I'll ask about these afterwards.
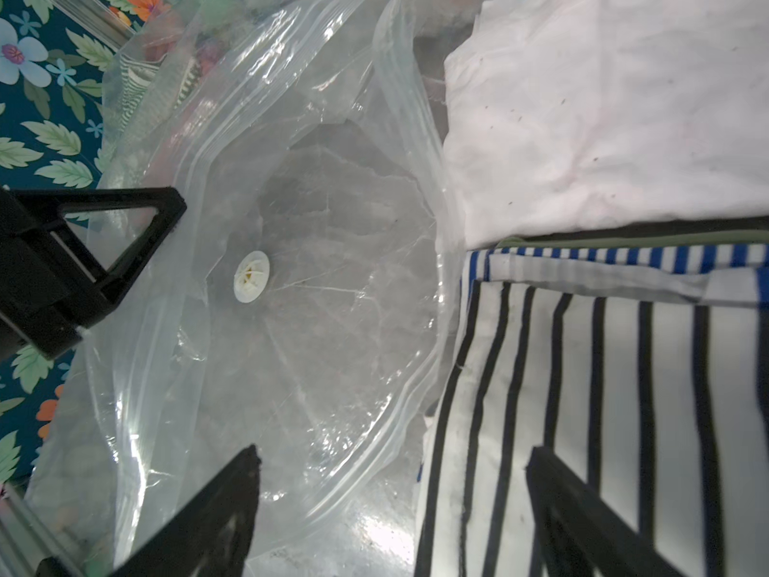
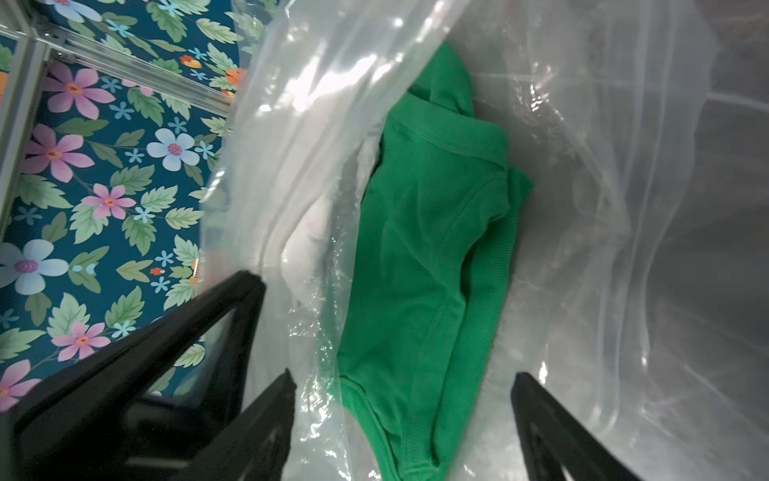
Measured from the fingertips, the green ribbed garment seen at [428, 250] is 10.0 centimetres away.
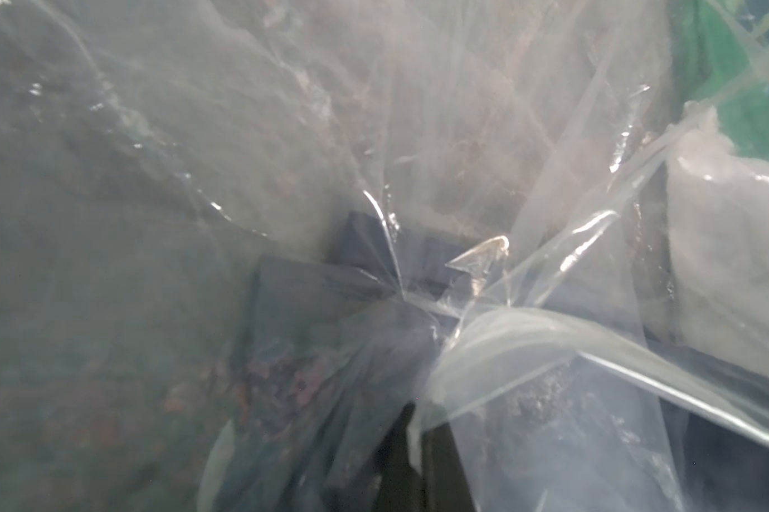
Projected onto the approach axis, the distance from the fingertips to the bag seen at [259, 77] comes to 5.9 centimetres.
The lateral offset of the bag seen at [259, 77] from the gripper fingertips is 5.4 centimetres left.
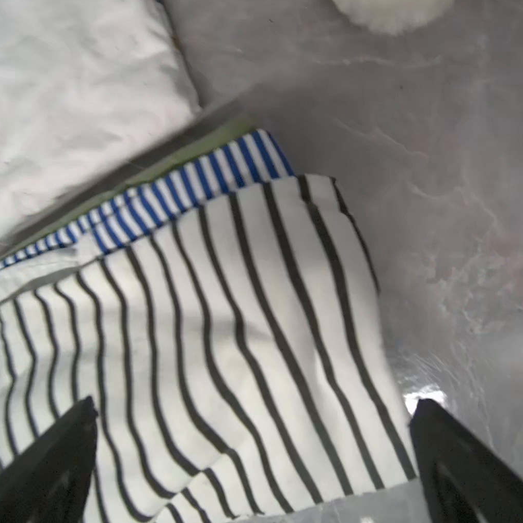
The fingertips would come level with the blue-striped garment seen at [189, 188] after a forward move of 12.6 centimetres.
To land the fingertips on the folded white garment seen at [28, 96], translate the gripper 15.5 centimetres left, 5.3 centimetres up and 19.7 centimetres forward.
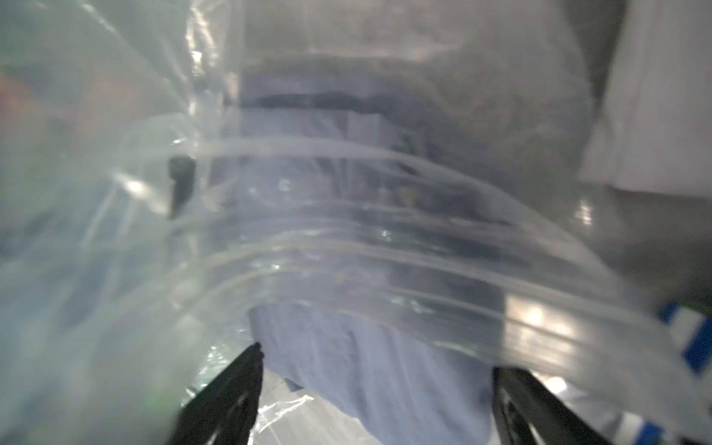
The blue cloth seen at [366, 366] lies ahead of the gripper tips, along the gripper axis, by 2.5 centimetres.
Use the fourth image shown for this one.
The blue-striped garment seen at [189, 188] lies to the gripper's left.
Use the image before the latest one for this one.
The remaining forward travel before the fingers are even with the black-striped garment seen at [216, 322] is 7.3 centimetres.
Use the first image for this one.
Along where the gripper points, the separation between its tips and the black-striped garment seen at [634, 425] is 3.5 centimetres.
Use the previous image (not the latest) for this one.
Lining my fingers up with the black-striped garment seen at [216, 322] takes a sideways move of 1.3 centimetres left.
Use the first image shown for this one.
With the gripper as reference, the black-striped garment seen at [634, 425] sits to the right.
